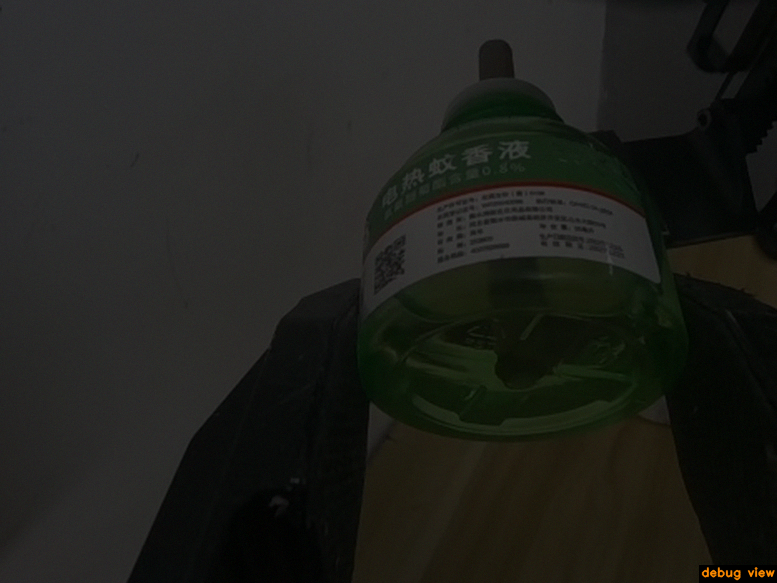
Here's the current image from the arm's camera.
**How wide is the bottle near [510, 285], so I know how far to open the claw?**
43 mm.

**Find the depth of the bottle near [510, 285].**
67 mm.

